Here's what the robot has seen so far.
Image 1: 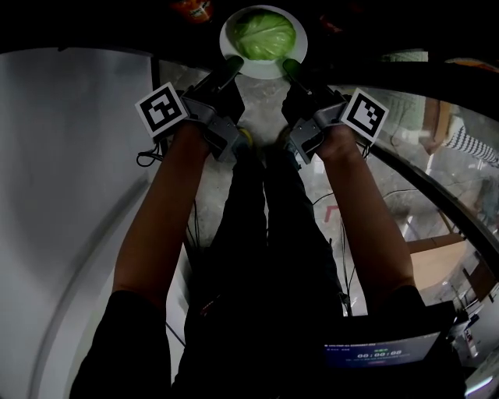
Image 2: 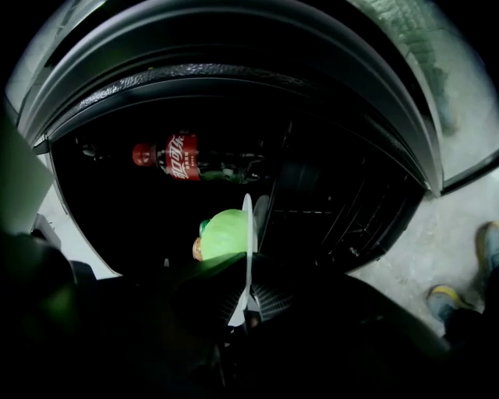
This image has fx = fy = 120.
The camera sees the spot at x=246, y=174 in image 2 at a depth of 11 centimetres.
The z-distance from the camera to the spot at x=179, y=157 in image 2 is 9 centimetres.
